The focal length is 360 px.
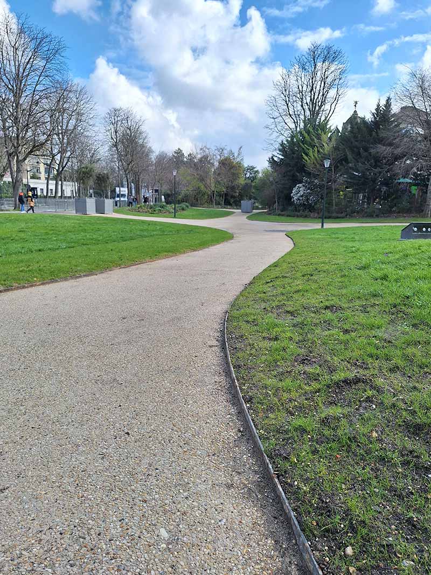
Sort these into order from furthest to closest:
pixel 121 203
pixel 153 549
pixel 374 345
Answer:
1. pixel 121 203
2. pixel 374 345
3. pixel 153 549

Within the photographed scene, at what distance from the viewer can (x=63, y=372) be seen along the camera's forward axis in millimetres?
3834

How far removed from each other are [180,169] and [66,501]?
2669 inches

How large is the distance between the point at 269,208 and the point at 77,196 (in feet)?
120

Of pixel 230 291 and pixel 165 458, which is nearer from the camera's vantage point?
pixel 165 458

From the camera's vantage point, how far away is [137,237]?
16.8m

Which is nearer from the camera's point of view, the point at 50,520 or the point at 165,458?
the point at 50,520

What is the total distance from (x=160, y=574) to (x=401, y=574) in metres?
1.10

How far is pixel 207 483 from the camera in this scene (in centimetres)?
230

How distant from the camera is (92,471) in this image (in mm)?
2389

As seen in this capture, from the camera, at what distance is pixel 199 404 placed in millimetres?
3246

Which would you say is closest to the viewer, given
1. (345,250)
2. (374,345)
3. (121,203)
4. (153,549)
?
(153,549)

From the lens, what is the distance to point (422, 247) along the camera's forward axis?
8.09 metres

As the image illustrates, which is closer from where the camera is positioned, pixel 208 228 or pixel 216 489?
pixel 216 489

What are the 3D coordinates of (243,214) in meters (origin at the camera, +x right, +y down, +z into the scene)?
(3.56, -9.34, 46.34)

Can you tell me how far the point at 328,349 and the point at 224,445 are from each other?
173 centimetres

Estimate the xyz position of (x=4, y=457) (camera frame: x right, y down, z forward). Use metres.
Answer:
(-1.47, 1.18, 2.52)

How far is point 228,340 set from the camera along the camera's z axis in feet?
15.3

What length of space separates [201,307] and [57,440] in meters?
3.80

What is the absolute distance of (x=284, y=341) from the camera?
4230 mm

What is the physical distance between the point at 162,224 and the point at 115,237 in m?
7.60

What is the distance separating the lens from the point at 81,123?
42156 mm

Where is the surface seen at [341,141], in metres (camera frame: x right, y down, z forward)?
(12.75, -14.80, 36.59)
